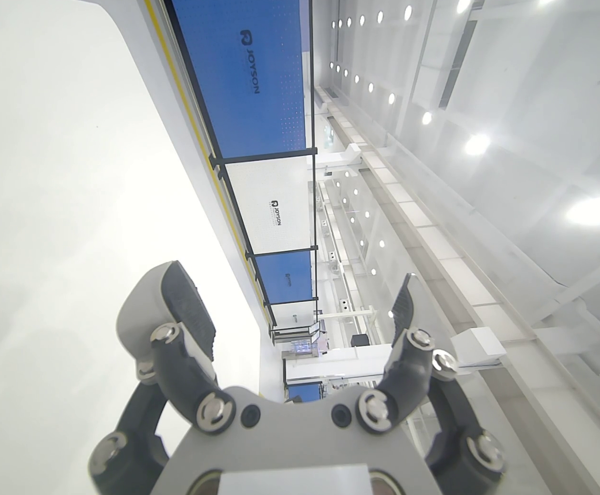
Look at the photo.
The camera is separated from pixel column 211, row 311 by 1.6 ft.
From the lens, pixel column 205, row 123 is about 6.8 ft away.
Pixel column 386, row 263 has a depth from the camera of 17.8 ft.
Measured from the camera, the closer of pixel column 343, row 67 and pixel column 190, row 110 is pixel column 190, row 110.
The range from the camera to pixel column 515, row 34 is 9.0 ft.
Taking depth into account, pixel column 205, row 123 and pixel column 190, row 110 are 0.6 ft apart.
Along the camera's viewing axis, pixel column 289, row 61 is 6.1 ft out.
